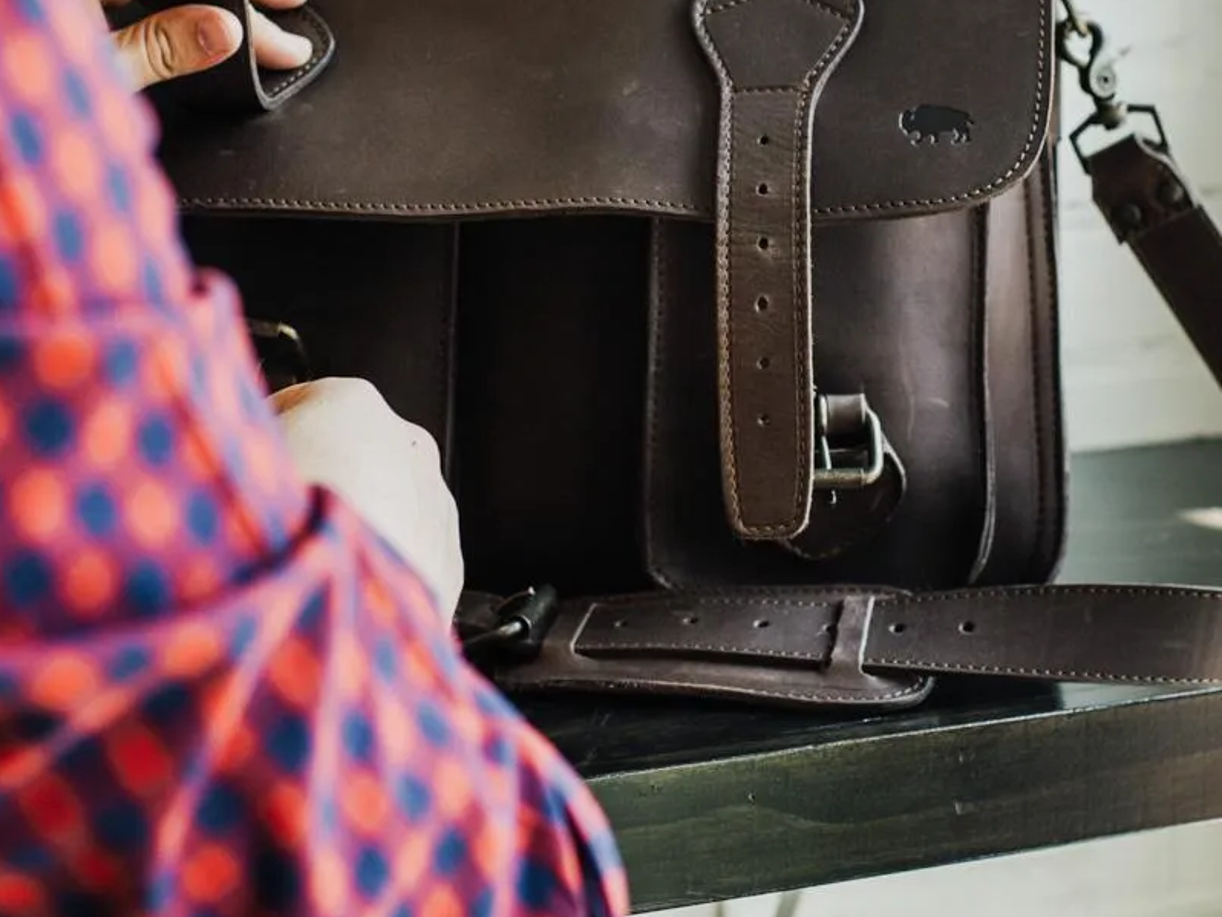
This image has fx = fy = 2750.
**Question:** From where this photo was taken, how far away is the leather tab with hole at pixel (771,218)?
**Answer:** Roughly 1077mm from the viewpoint.

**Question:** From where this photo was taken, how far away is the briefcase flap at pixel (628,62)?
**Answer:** Roughly 1111mm from the viewpoint.

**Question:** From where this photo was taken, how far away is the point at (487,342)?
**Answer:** Roughly 1141mm from the viewpoint.

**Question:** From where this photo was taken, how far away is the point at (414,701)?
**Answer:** Roughly 734mm from the viewpoint.

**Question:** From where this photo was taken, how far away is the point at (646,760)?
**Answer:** Roughly 995mm from the viewpoint.

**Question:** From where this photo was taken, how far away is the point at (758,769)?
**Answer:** Roughly 997mm from the viewpoint.

